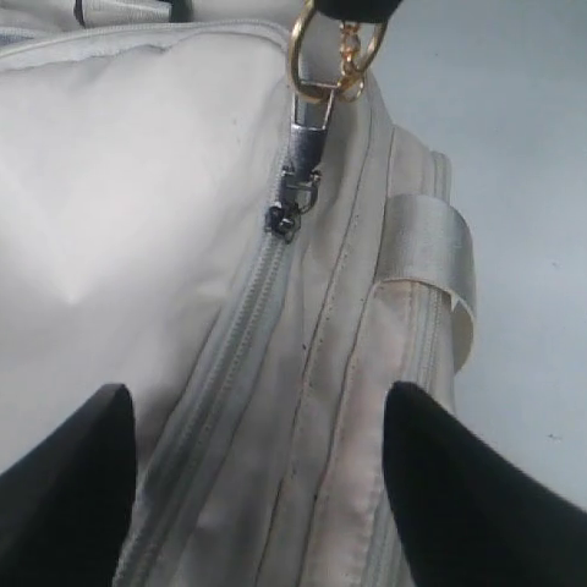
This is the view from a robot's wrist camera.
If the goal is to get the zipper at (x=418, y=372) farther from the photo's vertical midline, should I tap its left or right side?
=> left
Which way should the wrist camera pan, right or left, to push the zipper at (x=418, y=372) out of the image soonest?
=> left
